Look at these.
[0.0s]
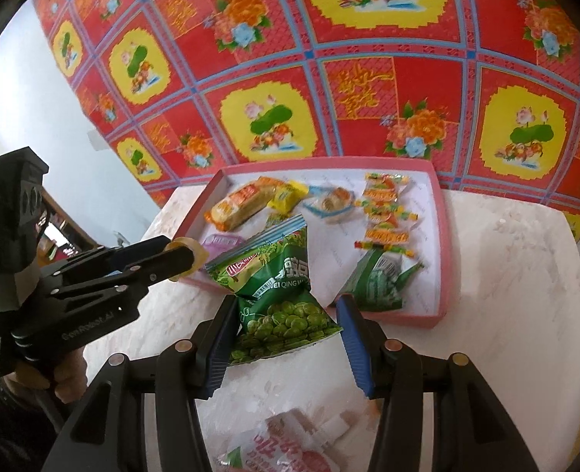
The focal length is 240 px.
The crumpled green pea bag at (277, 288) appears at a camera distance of 10.7 cm.
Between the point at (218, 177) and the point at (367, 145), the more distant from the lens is the point at (218, 177).
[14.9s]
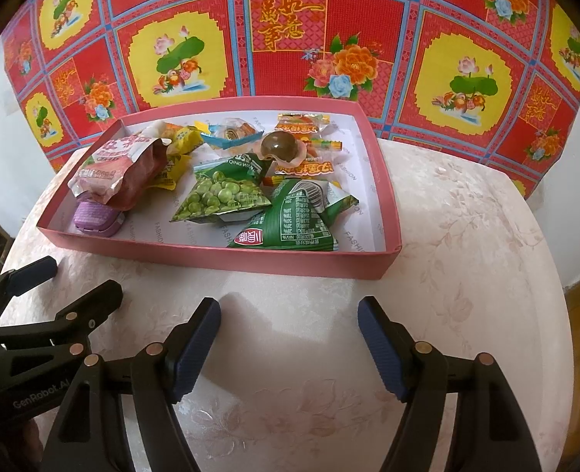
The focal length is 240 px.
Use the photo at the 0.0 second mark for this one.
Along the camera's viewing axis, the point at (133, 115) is 27.7 cm out.
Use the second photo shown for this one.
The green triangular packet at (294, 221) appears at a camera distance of 11.2 cm.
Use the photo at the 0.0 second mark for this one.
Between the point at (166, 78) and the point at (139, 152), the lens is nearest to the point at (166, 78).
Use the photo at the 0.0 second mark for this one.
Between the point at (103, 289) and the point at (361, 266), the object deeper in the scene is the point at (361, 266).
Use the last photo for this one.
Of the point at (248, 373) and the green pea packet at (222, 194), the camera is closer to the point at (248, 373).
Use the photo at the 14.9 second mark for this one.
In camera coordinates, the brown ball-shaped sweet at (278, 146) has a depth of 14.7 cm.
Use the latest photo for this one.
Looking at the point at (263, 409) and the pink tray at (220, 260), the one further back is the pink tray at (220, 260).
